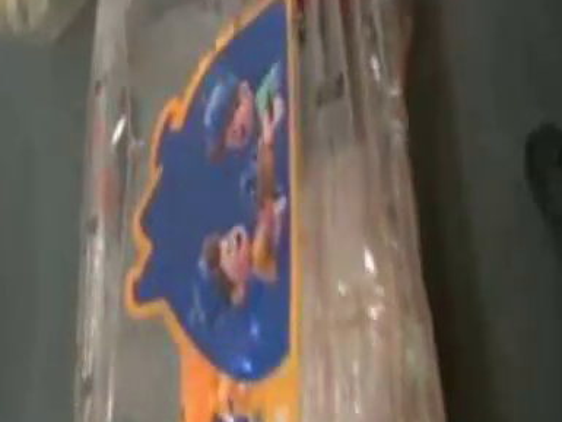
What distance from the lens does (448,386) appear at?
15.5 centimetres

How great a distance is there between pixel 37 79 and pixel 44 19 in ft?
0.086

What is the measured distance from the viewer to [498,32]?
0.161 m

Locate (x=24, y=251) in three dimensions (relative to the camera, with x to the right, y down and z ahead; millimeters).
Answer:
(-101, 12, 270)

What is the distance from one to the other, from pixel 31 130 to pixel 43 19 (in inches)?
1.45

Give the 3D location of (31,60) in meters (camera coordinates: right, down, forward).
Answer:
(-0.111, -0.050, 0.301)

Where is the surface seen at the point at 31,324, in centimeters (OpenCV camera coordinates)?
(-9.3, 3.2, 25.8)

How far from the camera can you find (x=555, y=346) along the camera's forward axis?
143 millimetres

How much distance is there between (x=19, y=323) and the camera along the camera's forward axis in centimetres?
26.3

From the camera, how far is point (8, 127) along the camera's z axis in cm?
30.4

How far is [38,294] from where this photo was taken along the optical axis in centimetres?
25.8

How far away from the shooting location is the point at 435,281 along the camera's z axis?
0.528 ft

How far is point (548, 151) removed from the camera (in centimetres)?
11.9

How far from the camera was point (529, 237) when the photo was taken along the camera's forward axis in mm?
149

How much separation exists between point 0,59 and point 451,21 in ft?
0.773
